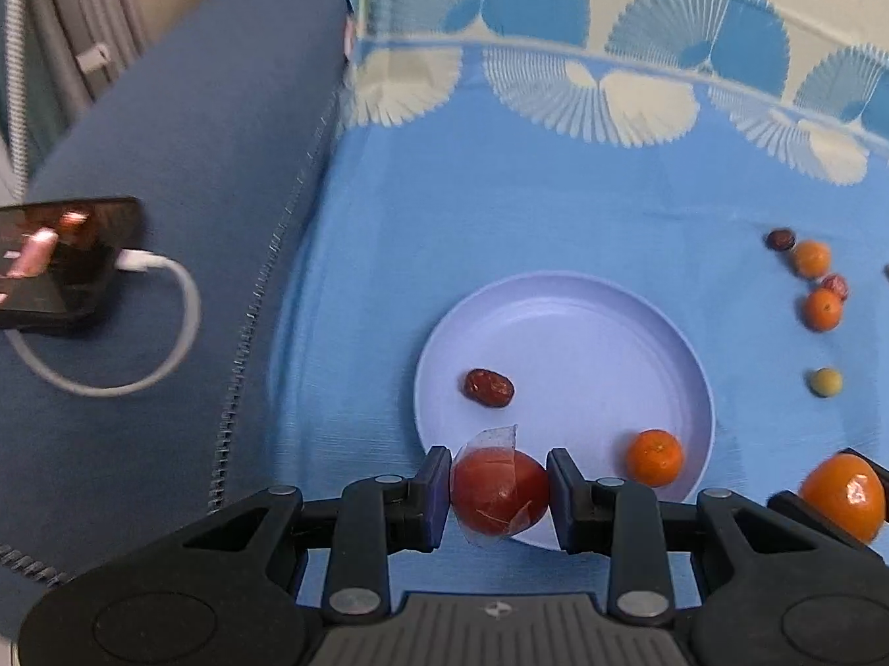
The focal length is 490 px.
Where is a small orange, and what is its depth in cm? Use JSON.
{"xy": [654, 457], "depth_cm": 28.6}
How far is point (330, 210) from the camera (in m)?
0.393
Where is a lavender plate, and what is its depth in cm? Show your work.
Position in the image: (583, 328)
Opposite edges: (425, 344), (712, 406)
Apparent size = sqrt((712 - 425)^2 + (406 - 344)^2) = 294 px
Physical size ≈ 19.8 cm
Distance from the camera = focal length * physical size / apparent size = 490 * 19.8 / 294 = 33.0 cm
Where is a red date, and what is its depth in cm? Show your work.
Position in the image: (488, 388)
Opposite edges: (463, 377), (512, 399)
Apparent size = sqrt((512 - 463)^2 + (399 - 377)^2) = 54 px
Physical size ≈ 3.4 cm
Distance from the camera = focal length * physical size / apparent size = 490 * 3.4 / 54 = 30.9 cm
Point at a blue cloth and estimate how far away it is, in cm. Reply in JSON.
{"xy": [583, 217], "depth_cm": 42.7}
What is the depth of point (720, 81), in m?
0.554
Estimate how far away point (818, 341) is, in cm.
37.4
